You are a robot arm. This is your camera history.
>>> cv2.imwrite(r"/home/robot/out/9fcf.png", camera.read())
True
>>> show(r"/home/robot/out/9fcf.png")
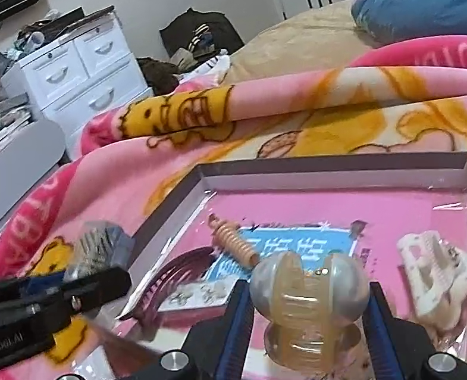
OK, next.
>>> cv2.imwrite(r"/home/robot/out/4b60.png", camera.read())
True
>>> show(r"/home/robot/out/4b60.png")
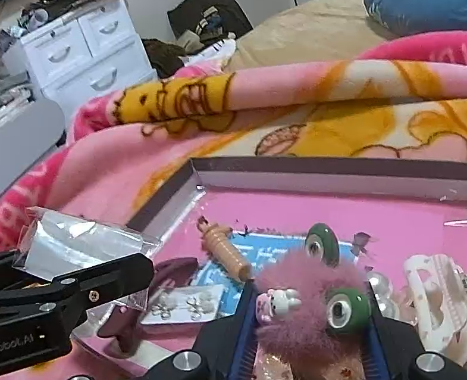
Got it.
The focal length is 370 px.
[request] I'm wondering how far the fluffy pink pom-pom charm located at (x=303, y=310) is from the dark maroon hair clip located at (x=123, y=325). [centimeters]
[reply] 20cm
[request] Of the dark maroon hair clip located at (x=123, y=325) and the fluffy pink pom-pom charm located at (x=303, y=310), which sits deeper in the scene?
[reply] the dark maroon hair clip
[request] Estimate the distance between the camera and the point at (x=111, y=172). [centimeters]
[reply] 53cm
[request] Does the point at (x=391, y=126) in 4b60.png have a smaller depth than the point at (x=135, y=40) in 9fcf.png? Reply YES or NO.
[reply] YES
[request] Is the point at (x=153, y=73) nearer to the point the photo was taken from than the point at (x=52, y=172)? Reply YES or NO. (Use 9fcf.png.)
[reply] NO
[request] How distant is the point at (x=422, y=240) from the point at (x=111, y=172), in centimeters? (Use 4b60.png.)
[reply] 43cm
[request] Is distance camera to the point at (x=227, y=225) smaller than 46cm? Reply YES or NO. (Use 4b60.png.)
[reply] YES
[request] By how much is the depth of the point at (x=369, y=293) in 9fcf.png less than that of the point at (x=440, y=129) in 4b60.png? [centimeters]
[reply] 24cm
